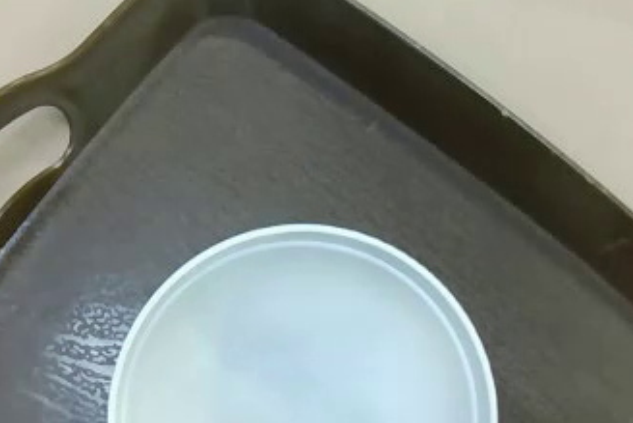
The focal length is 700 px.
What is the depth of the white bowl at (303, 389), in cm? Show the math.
True span ≈ 11.3 cm
Edge pixels: (109, 421), (496, 421)
Apparent span = 496 − 109 = 387 px
Distance from the camera = focal length × true span / apparent span = 700 × 11.3 / 387 = 20.4 cm
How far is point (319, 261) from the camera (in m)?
0.212
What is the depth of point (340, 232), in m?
0.205
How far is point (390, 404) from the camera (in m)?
0.221
